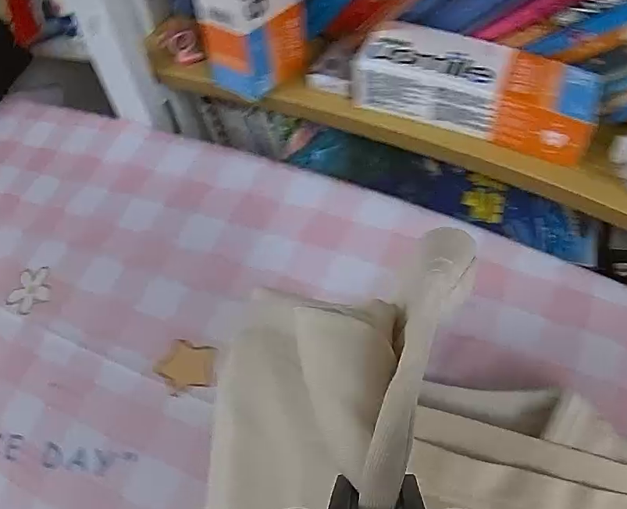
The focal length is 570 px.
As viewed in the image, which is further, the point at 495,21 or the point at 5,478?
the point at 495,21

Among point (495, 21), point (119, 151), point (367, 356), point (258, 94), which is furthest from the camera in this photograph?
point (119, 151)

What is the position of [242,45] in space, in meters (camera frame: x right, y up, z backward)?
(-0.046, 0.132, -0.349)

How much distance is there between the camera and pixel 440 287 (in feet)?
0.507

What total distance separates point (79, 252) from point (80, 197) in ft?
0.173

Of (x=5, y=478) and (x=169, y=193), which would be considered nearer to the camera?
(x=5, y=478)

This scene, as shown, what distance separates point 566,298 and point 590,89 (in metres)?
0.127

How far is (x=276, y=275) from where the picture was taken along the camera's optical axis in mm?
349

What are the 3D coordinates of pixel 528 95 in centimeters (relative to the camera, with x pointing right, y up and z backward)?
(11.9, 9.4, -30.8)

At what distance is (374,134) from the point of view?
1.203 feet

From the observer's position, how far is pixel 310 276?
1.134 ft

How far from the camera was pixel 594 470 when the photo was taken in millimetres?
253

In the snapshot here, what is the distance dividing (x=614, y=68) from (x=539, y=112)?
0.232ft

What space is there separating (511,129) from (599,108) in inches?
2.58

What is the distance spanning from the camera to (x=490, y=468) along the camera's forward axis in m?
0.259

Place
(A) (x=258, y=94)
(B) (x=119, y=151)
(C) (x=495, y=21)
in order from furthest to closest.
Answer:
(B) (x=119, y=151)
(A) (x=258, y=94)
(C) (x=495, y=21)

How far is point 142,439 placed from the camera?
29.8 cm

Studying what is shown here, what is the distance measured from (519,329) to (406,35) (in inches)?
7.59

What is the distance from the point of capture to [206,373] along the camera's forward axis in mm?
316

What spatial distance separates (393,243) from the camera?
0.353m

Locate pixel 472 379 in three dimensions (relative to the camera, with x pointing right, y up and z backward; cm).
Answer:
(8.5, -6.6, -29.7)

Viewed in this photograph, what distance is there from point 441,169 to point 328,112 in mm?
120

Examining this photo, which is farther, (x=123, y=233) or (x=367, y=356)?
(x=123, y=233)
